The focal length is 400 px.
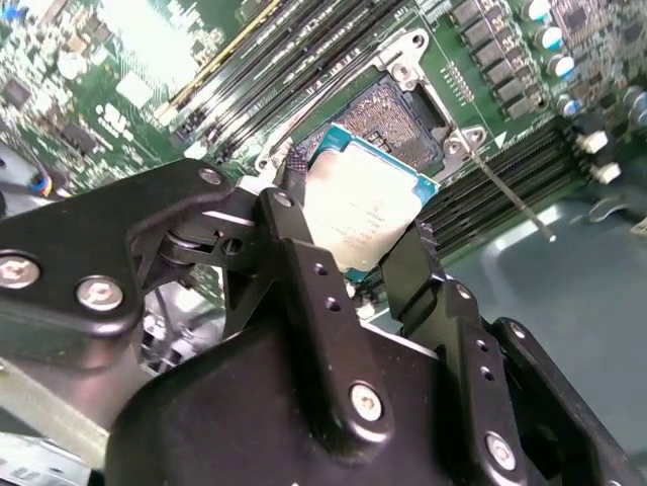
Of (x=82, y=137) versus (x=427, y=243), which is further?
(x=82, y=137)

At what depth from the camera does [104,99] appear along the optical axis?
19.2 centimetres

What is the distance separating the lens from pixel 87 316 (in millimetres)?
57

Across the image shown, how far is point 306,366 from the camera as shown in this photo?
6.7 cm

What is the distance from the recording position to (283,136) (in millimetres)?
199

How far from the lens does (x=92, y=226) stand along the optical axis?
0.071m

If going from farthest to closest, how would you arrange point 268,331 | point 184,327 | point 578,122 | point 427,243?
point 184,327, point 578,122, point 427,243, point 268,331

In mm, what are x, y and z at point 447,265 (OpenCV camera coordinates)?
(76, 15, 244)

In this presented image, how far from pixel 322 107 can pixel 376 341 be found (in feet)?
0.448

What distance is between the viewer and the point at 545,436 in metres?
0.092

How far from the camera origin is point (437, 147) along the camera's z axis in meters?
0.201

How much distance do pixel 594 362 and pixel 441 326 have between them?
0.098 meters

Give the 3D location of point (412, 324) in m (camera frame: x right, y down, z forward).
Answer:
(0.028, 0.026, 0.124)

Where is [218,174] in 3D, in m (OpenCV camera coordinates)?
(-0.028, -0.018, 0.108)

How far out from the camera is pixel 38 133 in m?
0.201

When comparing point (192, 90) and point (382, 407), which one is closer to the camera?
point (382, 407)

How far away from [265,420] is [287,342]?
17mm

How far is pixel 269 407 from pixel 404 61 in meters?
0.164

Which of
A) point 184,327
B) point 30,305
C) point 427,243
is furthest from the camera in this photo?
point 184,327

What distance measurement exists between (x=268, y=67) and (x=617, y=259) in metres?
0.182

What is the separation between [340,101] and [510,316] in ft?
0.439

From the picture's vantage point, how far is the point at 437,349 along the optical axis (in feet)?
0.329
